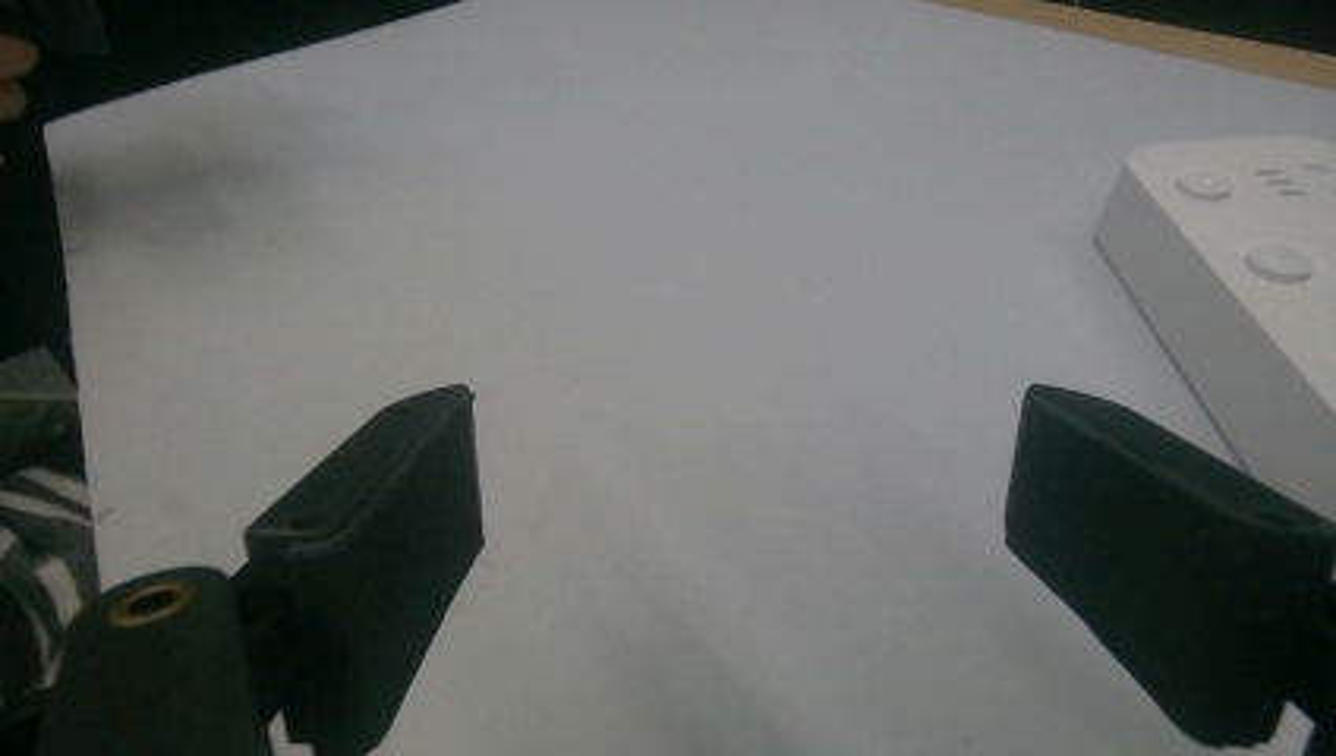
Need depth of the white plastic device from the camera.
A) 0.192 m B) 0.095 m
A

